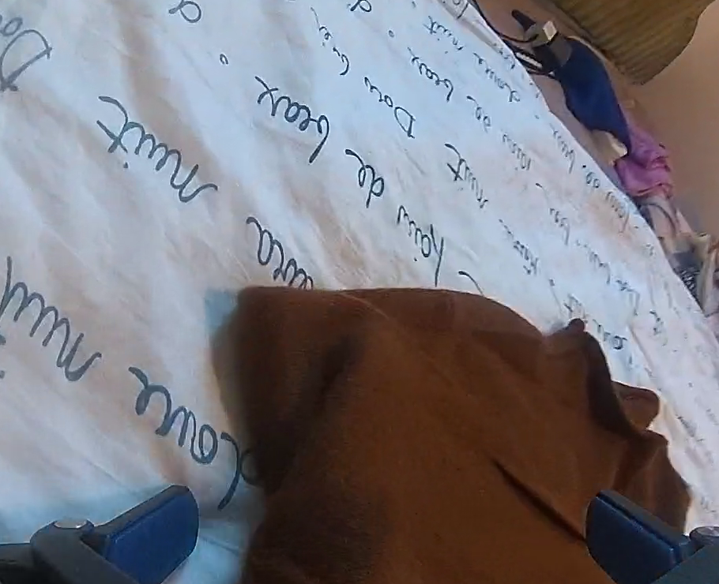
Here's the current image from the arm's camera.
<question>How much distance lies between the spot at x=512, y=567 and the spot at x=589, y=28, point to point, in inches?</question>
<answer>63.5 inches.</answer>
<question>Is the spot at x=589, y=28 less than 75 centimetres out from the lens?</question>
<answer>Nope.</answer>
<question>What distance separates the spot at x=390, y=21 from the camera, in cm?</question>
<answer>31.9 centimetres.</answer>
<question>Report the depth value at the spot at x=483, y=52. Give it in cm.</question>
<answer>40.2 centimetres.</answer>
